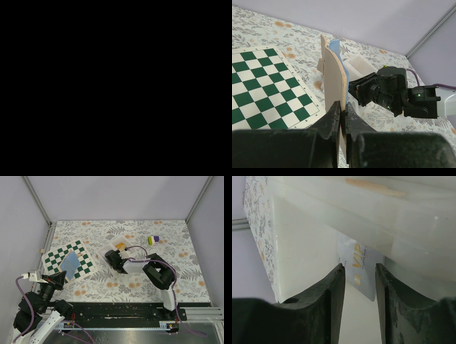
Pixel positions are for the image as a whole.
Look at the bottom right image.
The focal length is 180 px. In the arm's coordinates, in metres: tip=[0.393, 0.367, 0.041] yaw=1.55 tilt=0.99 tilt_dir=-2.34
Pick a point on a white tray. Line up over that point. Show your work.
White tray: at (433, 226)
Spot straight below the gripper: (378, 261)
Gap right in the picture ≈ 0.080 m
Gap up in the picture ≈ 0.050 m
Picture right, in the arm's axes = (cos(yaw), sin(yaw)) = (cos(1.55), sin(1.55)) = (0.021, 1.000)
Picture up, in the arm's axes = (-sin(yaw), cos(yaw)) = (-1.000, 0.021)
Move = gap right · picture right + gap up · picture up = 0.080 · (0.021, 1.000) + 0.050 · (-1.000, 0.021) = (-0.048, 0.081) m
Goal = tip + move = (0.393, 0.367) + (-0.048, 0.081) = (0.345, 0.448) m
Length of the move = √((-0.048)² + 0.081²) = 0.094 m
Lined up before the move (within 0.02 m)? 0.094 ≥ 0.02, so no
